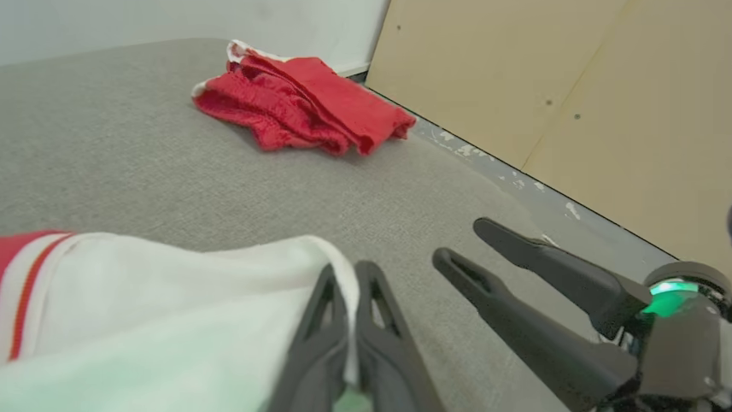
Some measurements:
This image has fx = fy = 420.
**Question:** How far does pixel [506, 399] lie from the point of view of this shot?
A: 9 inches
B: 42 inches
C: 15 inches
D: 25 inches
**Answer:** A

**Question:** When you look at this picture and think about how far things are from the camera, which would you say is nearer, pixel [29, 70] or pixel [670, 197]?
A: pixel [670, 197]
B: pixel [29, 70]
**Answer:** B

**Question:** Let me check the distance from pixel [29, 70] to pixel [481, 365].
A: 4 inches
B: 7 inches
C: 16 inches
D: 11 inches
**Answer:** C

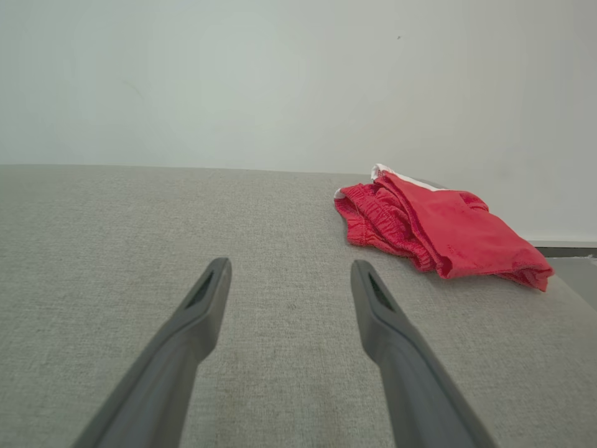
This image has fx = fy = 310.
**Question:** How far does pixel [171, 74] lie from the point of view of this shot?
A: 15 inches
B: 24 inches
**Answer:** B

**Question:** When you look at this picture and think about how far things are from the camera, which would you say is nearer, pixel [563, 62] or pixel [578, 180]?
A: pixel [563, 62]
B: pixel [578, 180]
**Answer:** A

**Question:** Let me check the distance from pixel [15, 387] to pixel [578, 180].
A: 44 inches
B: 15 inches
C: 25 inches
**Answer:** A

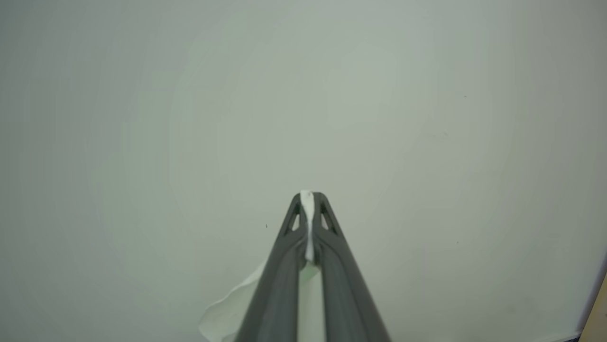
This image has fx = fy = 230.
**Question:** How far does pixel [88, 228] lie from the point of view of this shot?
A: 17 inches
B: 10 inches
**Answer:** A

**Question:** When you look at this picture and think about how far things are from the camera, which would you say is nearer, pixel [213, 86] or pixel [475, 46]?
A: pixel [213, 86]
B: pixel [475, 46]
**Answer:** A

**Question:** Let me check the distance from pixel [69, 194] to pixel [252, 84].
A: 16 inches
B: 51 inches
C: 9 inches
D: 28 inches
**Answer:** A

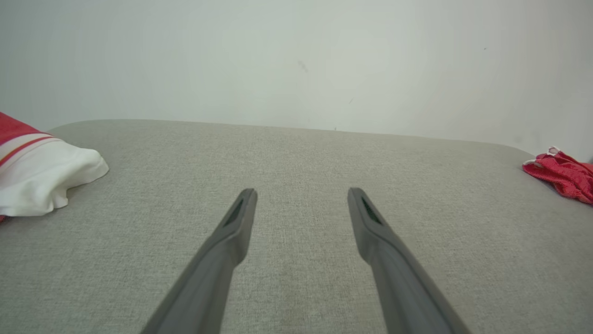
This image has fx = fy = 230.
**Question:** How far does pixel [257, 60] lie from the point of view of this shot?
A: 54 inches
B: 16 inches
C: 36 inches
D: 24 inches
**Answer:** D

**Question:** When you look at this picture and think about how far things are from the camera, which would you say is nearer, pixel [126, 41] or pixel [427, 162]?
A: pixel [427, 162]
B: pixel [126, 41]
**Answer:** A

**Question:** Let me check the distance from pixel [203, 142] to pixel [525, 129].
A: 45 inches
B: 198 inches
C: 416 inches
D: 94 inches
**Answer:** A

